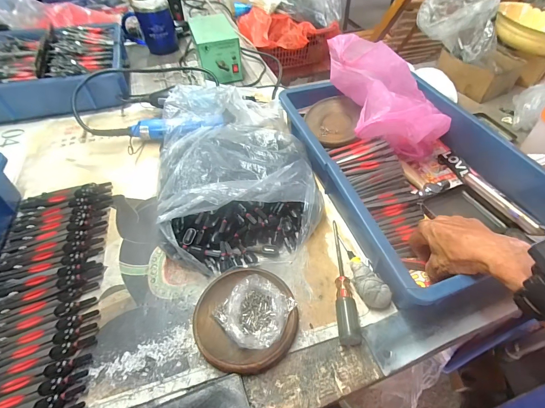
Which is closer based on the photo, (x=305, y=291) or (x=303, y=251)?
(x=305, y=291)

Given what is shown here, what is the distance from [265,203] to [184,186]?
0.114 metres

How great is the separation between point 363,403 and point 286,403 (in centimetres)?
66.8

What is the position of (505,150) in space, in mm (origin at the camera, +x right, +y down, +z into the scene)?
(360, -82, 442)

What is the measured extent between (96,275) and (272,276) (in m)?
0.226

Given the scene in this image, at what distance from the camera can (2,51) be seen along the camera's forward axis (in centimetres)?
64.3

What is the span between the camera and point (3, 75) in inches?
24.01

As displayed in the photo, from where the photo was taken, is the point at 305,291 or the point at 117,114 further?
the point at 117,114

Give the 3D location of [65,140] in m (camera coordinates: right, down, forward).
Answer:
(-0.379, -0.118, 0.574)

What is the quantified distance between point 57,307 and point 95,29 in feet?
2.210

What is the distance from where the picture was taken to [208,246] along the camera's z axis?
16.08 inches

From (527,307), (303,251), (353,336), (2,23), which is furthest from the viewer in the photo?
(2,23)

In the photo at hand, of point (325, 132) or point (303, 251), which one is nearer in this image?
point (303, 251)

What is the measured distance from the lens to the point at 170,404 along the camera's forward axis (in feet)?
0.976

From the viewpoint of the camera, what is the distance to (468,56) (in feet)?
1.995

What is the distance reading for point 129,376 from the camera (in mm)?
324

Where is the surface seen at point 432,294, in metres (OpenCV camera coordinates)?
(0.158, 0.090, 0.287)

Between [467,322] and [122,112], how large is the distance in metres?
0.692

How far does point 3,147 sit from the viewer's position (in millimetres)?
566

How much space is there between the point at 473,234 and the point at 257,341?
0.818 feet

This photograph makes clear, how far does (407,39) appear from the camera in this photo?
1023 mm

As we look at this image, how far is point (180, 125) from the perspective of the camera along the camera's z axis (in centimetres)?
54.1

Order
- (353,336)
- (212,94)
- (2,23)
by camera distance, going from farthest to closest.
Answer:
(2,23) > (212,94) > (353,336)
